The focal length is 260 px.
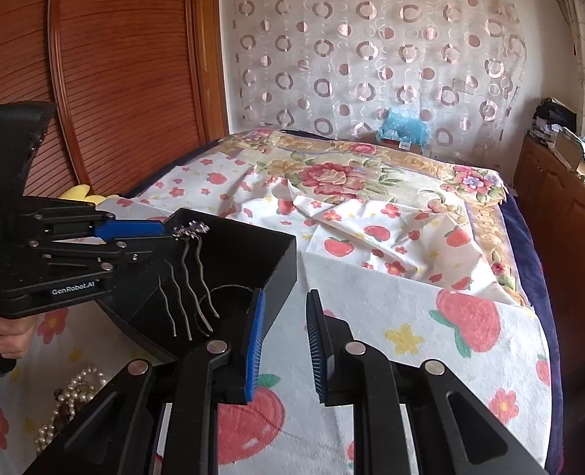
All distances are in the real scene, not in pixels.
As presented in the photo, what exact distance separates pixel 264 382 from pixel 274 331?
4.6 centimetres

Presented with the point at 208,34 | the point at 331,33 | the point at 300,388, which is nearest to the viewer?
the point at 300,388

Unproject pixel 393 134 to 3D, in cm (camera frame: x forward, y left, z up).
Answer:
(166.8, -73.1, 73.8)

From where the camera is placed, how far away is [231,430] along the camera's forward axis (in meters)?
0.138

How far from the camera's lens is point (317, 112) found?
187.0cm

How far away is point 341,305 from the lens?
221mm

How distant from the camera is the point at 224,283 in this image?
230 millimetres

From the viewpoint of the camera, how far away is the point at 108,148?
0.766m

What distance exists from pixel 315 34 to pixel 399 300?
1.989 meters

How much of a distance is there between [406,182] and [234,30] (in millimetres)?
1879

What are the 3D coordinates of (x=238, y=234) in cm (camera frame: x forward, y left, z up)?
(22.3, 4.7, 0.3)

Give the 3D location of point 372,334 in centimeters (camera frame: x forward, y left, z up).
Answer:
(19.6, -6.6, -8.0)

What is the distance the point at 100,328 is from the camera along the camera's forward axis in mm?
194

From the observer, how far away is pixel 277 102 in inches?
76.04

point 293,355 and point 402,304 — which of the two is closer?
point 293,355

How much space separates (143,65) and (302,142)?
87.2 centimetres

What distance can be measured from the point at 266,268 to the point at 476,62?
1.978 m

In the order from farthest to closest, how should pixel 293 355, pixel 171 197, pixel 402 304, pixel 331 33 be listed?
pixel 331 33
pixel 171 197
pixel 402 304
pixel 293 355

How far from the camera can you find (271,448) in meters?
0.129

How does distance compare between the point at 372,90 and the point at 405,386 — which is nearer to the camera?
the point at 405,386

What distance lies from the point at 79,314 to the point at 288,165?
1019 mm

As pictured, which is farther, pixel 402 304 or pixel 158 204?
pixel 158 204

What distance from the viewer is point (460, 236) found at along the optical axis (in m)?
0.574
